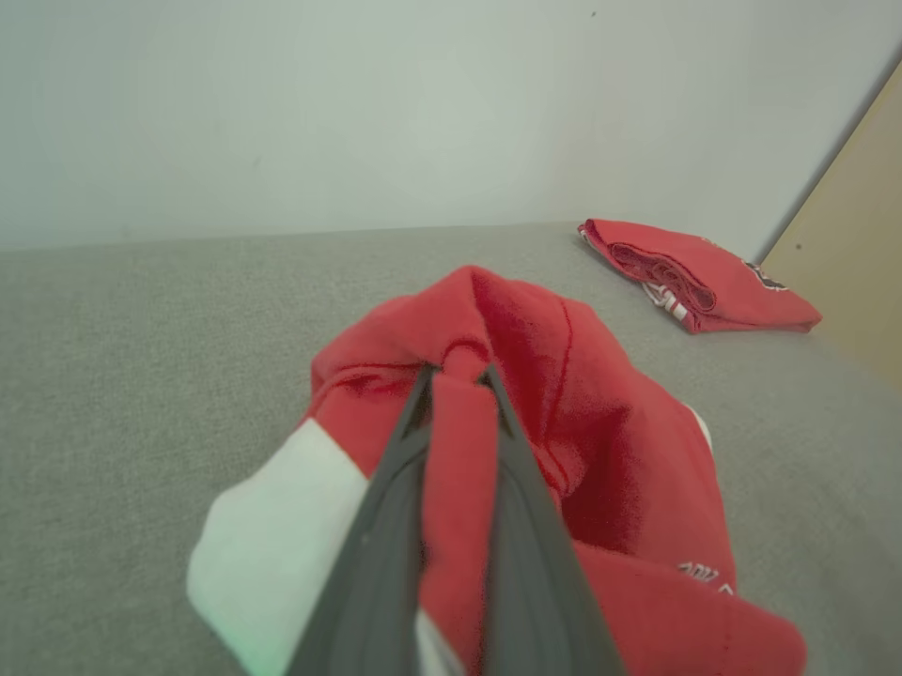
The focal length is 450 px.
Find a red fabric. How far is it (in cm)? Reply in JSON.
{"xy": [733, 299], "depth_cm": 37.0}
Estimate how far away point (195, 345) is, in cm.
22.1
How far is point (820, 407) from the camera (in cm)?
33.5
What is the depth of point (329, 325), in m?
0.256
